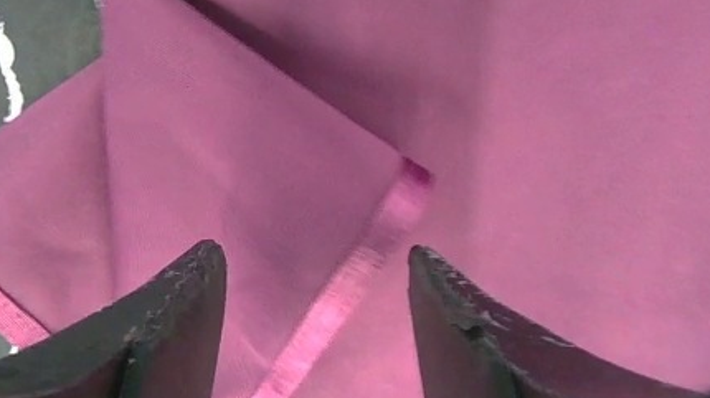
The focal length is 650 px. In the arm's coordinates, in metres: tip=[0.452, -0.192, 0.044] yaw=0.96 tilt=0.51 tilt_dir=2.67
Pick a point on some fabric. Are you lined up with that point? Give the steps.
Fabric: at (580, 22)
Going straight down, the gripper lands at: (324, 233)
Offset right in the image ~ 0.059 m
Offset up in the image ~ 0.052 m
Image right, in the arm's axes = (cos(yaw), sin(yaw)) = (cos(0.96), sin(0.96)) = (0.574, 0.819)
Image up, in the arm's axes = (-sin(yaw), cos(yaw)) = (-0.819, 0.574)
Move = offset right * image right + offset up * image up = 0.059 * (0.574, 0.819) + 0.052 * (-0.819, 0.574) = (-0.009, 0.078) m
Target = tip + move = (0.452, -0.192) + (-0.009, 0.078) = (0.443, -0.114) m
Distance to move = sqrt((-0.009)**2 + 0.078**2) = 0.079 m
Lined up (within 0.02 m)? 0.079 >= 0.02, so no
